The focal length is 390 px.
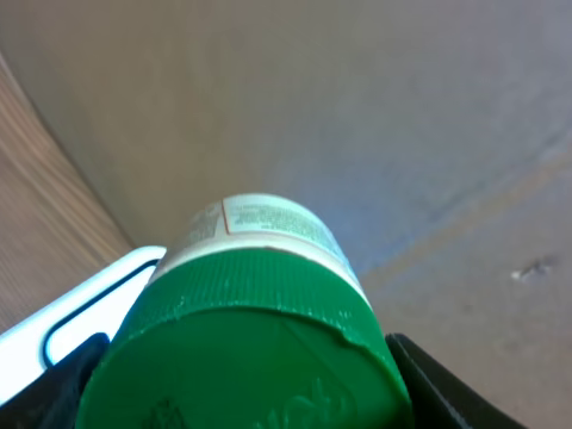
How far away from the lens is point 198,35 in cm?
24.7

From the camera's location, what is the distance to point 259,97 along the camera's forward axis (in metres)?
0.236

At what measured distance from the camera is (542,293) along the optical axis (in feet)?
0.614

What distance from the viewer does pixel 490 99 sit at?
177 mm

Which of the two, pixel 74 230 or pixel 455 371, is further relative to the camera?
pixel 74 230

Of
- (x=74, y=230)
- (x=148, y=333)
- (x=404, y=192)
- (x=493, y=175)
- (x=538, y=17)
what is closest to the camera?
(x=148, y=333)

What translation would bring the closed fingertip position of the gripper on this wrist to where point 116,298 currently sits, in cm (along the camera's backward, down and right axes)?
(-10.6, 1.1, -8.4)

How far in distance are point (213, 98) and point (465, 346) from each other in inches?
8.29

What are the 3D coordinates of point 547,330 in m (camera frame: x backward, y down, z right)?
(-0.191, 0.055, 0.124)

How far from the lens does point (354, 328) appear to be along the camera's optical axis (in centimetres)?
7.1

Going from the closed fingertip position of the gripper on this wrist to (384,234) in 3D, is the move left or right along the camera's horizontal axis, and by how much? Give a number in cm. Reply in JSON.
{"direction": "right", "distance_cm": 6.1}

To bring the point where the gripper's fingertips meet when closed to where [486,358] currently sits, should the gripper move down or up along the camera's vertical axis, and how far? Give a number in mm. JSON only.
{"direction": "down", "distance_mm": 41}

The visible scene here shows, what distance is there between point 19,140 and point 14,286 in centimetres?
13.9

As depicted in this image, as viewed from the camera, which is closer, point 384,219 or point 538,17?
point 538,17

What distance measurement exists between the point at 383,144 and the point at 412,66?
1.57 inches

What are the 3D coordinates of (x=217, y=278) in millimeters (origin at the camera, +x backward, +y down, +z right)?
(-73, 12, -13)

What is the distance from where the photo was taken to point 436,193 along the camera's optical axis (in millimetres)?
199

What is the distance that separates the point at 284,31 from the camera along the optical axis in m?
0.217

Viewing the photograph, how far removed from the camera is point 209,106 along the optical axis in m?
0.258

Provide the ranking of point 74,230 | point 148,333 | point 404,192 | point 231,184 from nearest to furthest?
point 148,333 → point 404,192 → point 231,184 → point 74,230

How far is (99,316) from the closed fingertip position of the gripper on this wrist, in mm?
135

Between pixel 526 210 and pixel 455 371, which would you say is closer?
pixel 526 210

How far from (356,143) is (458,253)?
0.077 meters

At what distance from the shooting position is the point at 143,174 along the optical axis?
308 millimetres

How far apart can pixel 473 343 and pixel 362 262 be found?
0.070 meters

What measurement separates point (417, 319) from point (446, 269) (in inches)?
1.42

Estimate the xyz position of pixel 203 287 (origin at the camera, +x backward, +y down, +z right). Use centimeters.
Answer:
(-7.0, 1.4, -1.5)
